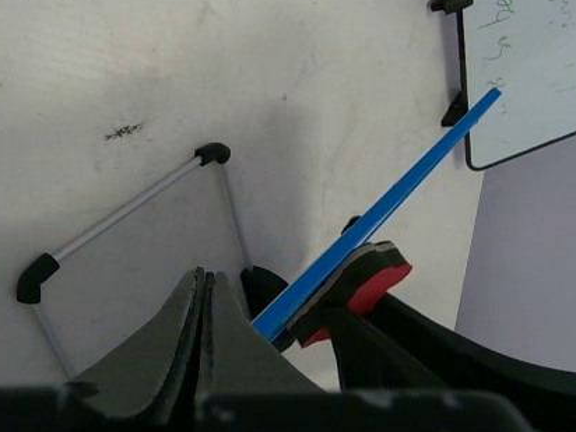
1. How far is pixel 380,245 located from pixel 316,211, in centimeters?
That's roughly 19.2 cm.
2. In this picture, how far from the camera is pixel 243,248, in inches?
15.4 in or so.
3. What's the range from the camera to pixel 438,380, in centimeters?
Depth: 25.7 cm.
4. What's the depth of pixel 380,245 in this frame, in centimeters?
Somewhere near 28.1 cm.
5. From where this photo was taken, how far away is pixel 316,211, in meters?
Around 0.470 m.
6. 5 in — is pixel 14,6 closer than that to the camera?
No.
